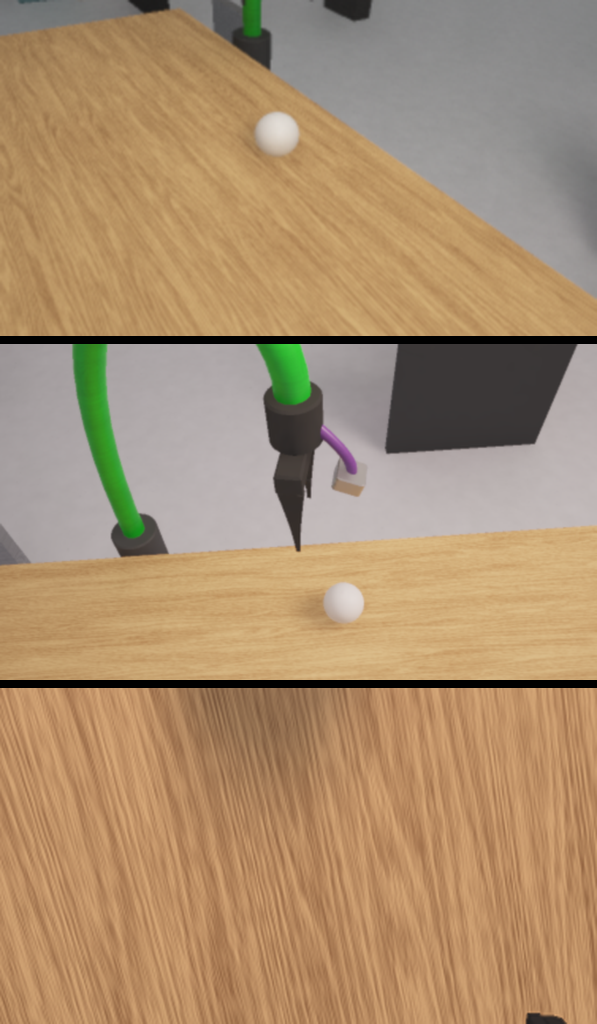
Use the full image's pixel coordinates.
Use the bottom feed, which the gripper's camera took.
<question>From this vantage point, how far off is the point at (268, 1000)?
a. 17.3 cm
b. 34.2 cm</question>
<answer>b</answer>
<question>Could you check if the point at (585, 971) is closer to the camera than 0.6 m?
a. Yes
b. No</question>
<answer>a</answer>
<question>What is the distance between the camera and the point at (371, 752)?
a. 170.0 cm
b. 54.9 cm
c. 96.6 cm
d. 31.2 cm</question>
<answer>d</answer>
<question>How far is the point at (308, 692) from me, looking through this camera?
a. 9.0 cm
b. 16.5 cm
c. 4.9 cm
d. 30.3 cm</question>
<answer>d</answer>
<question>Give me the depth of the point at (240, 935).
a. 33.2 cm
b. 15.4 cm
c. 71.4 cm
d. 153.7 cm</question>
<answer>a</answer>
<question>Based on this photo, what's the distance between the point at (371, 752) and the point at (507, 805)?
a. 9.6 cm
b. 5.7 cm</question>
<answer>b</answer>
